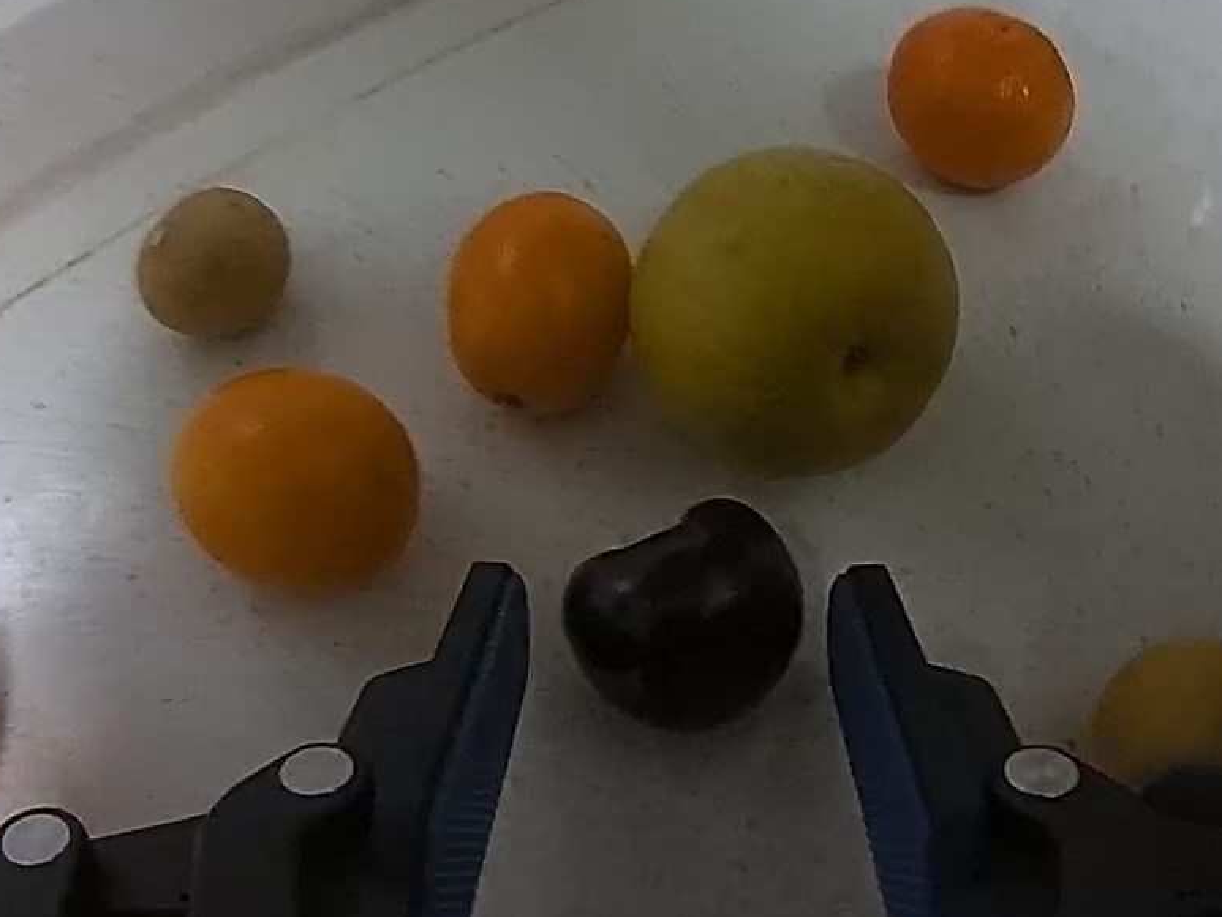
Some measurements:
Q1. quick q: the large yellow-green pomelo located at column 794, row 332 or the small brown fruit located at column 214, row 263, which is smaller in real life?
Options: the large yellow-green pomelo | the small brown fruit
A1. the small brown fruit

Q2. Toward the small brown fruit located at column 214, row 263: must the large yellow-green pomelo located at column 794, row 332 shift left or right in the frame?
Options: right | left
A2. left

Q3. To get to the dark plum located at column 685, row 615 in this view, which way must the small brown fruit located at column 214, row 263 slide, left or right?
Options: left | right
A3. right

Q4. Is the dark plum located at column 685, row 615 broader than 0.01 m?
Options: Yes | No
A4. Yes

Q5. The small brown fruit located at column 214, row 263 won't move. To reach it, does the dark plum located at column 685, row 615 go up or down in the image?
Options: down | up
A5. up

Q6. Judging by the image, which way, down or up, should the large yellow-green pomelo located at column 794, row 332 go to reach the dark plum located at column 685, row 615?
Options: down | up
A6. down

